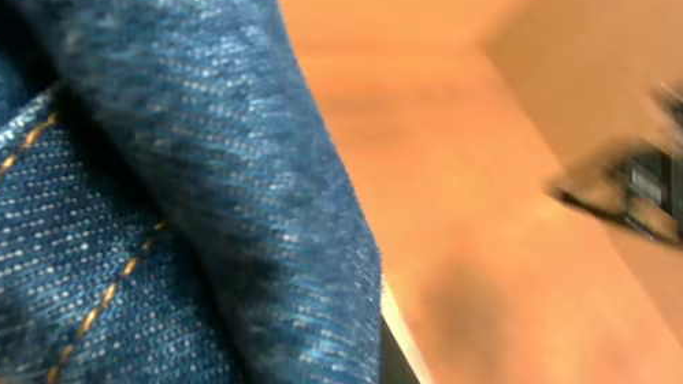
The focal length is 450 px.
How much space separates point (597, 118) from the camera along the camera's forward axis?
92.6cm

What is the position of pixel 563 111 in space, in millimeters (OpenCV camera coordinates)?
(473, -174, 972)

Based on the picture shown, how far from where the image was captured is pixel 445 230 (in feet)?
2.327

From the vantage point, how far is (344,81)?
29.63 inches

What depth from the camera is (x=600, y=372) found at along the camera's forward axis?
740 millimetres

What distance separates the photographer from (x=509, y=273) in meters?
0.739

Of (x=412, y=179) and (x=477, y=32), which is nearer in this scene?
(x=412, y=179)

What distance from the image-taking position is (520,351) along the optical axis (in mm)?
671

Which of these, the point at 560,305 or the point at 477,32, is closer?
the point at 560,305

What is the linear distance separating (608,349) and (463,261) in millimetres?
313

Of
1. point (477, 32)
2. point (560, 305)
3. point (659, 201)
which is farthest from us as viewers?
point (477, 32)

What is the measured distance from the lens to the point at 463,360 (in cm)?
61.1

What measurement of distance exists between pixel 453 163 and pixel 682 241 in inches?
17.47

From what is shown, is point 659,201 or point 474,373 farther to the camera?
point 474,373

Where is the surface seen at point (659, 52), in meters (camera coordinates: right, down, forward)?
(0.575, -0.254, 0.826)

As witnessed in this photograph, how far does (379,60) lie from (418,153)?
20.5cm

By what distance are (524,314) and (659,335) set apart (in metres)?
0.355

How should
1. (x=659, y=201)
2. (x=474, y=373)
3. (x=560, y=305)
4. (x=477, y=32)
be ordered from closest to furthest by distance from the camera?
(x=659, y=201) → (x=474, y=373) → (x=560, y=305) → (x=477, y=32)

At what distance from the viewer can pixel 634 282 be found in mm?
917

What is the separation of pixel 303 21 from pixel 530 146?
1.857 feet

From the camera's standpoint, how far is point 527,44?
99.4 cm

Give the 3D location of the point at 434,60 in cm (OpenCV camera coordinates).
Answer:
(19.3, -27.5, 93.2)

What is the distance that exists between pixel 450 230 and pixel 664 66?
513 mm
